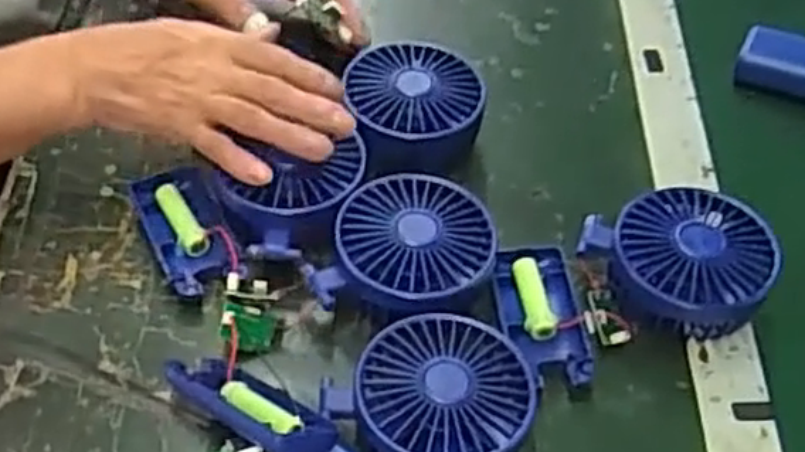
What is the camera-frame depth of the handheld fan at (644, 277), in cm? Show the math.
Opposite edges: (502, 329), (774, 232)
Real size across the line of sight ≈ 16.1 cm
Apparent size = √((774 − 502)² + (329 − 232)²) = 289 px
Focal length ≈ 990 px
Distance = focal length × real size / apparent size = 990 × 16.1 / 289 = 55.2 cm
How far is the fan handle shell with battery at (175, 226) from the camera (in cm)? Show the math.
Opposite edges: (155, 173), (201, 300)
Real size across the line of sight ≈ 8.0 cm
Apparent size = √((201 − 155)² + (300 − 173)²) = 135 px
Distance = focal length × real size / apparent size = 990 × 8.0 / 135 = 58.7 cm
